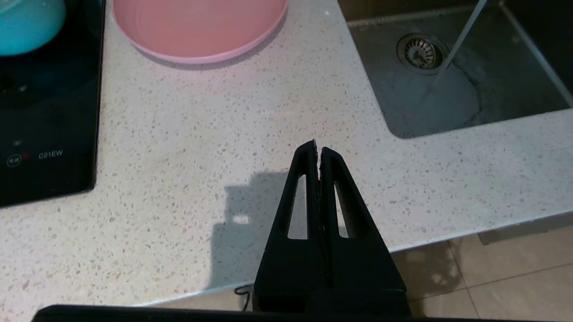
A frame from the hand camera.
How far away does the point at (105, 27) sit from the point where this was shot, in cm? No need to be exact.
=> 34 centimeters
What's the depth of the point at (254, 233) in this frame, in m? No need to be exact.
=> 0.25 meters
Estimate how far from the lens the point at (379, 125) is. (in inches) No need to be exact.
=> 12 inches
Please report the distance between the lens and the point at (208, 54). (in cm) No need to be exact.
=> 32 centimeters
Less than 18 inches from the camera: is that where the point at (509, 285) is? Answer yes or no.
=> No
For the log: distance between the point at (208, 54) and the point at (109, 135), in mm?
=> 134 millimeters
